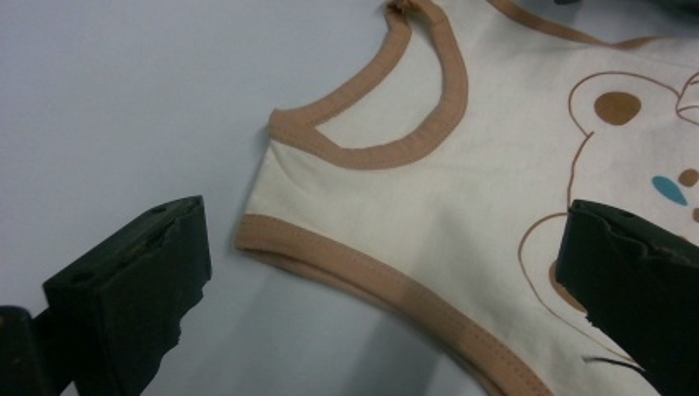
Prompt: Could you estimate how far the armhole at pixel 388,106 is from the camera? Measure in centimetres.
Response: It's about 16.7 centimetres away.

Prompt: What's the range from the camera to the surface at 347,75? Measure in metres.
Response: About 0.172 metres.

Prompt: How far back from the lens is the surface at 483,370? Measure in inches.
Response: I'd say 4.6 inches.

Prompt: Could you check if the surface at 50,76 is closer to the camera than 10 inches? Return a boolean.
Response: True

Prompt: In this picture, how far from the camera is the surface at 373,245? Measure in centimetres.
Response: Close to 13.2 centimetres.

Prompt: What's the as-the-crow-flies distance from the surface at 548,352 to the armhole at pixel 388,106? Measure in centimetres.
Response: Best guess: 11.7 centimetres.

